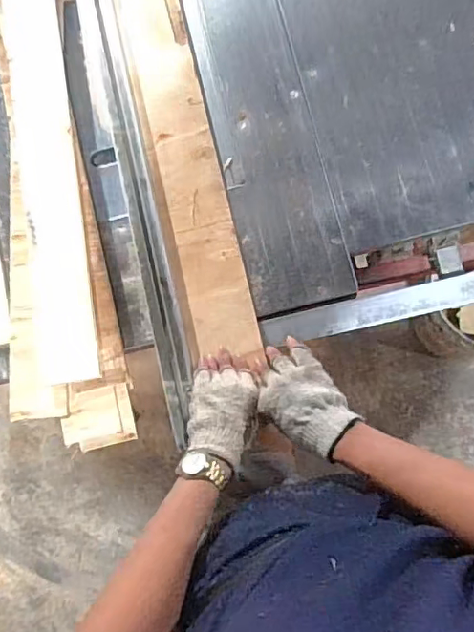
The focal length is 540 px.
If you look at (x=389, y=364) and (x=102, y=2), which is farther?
(x=389, y=364)

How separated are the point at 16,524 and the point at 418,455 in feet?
3.936

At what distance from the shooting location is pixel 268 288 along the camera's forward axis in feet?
2.382

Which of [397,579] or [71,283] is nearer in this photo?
[397,579]

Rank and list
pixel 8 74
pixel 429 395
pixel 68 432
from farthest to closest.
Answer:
pixel 429 395 > pixel 8 74 > pixel 68 432

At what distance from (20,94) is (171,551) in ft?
2.111

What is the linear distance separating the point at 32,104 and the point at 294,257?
420 mm

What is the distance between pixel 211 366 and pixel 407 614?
0.403 m

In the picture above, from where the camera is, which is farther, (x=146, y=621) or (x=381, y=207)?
(x=381, y=207)

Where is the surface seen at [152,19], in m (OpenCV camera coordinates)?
(-0.122, -0.429, 0.801)

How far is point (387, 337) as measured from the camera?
4.478 feet

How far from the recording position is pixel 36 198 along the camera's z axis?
0.738m

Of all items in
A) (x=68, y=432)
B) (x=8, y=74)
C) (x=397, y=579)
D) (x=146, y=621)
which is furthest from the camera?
(x=8, y=74)

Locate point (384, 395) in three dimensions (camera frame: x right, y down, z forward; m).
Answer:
(0.372, 0.201, 1.351)

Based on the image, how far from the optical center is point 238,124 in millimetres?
777

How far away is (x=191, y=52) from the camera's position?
2.616ft

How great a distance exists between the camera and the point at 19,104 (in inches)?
30.22

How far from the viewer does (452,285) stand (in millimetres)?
714

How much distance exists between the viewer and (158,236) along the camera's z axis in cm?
72.1

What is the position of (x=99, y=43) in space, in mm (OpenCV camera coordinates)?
(-196, -391, 793)

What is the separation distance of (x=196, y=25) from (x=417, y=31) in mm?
316

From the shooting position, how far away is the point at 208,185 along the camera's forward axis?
29.86 inches

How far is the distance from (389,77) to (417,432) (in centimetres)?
86.3
